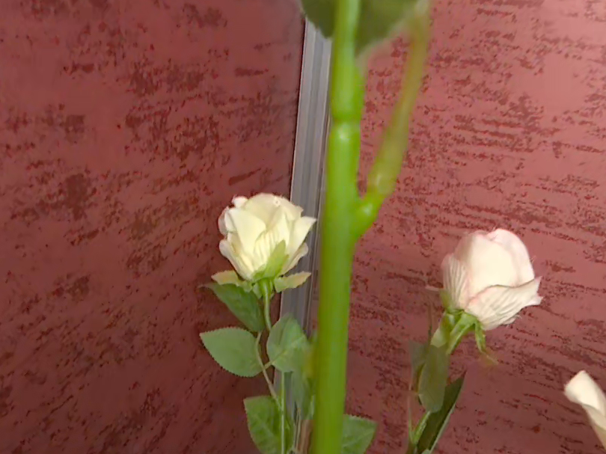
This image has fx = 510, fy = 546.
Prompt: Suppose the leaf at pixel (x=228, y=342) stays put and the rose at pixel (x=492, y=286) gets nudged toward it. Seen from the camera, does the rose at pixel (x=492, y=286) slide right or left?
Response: left

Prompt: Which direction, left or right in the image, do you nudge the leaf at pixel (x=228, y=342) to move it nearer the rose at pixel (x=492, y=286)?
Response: right

